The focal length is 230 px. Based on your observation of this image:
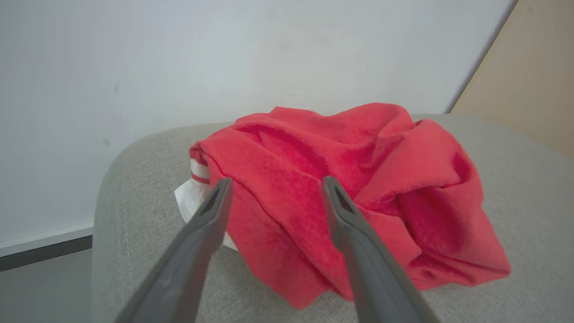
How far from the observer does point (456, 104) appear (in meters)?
0.82

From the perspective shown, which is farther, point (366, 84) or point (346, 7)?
point (366, 84)

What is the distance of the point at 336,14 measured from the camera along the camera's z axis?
0.45m

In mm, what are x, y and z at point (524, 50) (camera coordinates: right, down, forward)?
(706, -331, 651)

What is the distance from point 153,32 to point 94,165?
24.4 centimetres

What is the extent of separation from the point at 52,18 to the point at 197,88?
7.62 inches

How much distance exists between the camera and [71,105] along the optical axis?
0.32m

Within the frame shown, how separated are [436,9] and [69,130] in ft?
2.55

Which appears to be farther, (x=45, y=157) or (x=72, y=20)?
(x=45, y=157)

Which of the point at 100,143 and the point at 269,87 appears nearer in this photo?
the point at 100,143

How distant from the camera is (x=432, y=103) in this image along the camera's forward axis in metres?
0.81

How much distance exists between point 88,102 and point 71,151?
0.09 meters

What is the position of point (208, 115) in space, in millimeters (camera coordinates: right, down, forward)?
(-151, -89, 440)

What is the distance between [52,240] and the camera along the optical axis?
15.82 inches

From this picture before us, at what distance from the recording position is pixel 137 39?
321mm

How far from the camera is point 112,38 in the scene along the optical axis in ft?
1.00

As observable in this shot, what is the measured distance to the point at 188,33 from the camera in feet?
1.15
